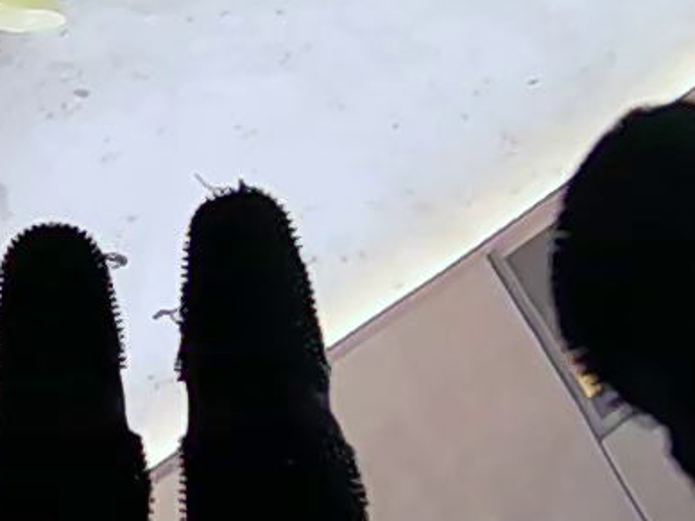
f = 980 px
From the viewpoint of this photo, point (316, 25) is 68.4 centimeters away.
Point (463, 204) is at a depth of 71.6 centimeters.
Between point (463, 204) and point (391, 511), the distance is 21.3 centimeters.
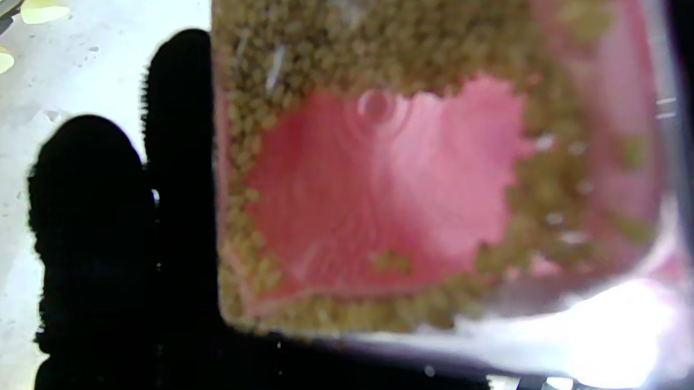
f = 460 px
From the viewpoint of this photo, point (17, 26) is 47.4 centimeters away.
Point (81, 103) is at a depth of 50.3 centimeters.
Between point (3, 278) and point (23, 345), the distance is 7.4 centimeters.
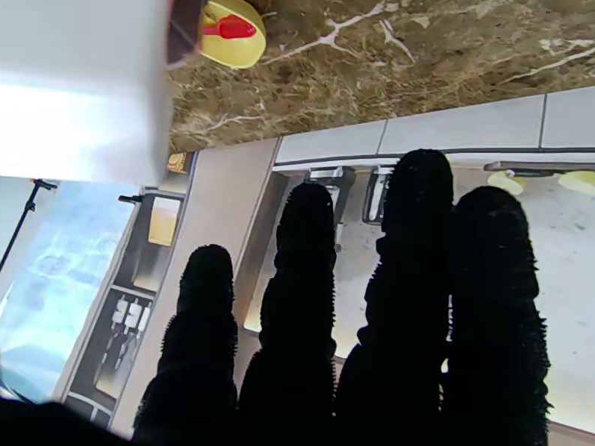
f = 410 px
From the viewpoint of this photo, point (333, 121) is 63.6 centimeters away.
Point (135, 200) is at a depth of 104.3 centimeters.
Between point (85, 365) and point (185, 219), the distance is 41.0 centimeters.
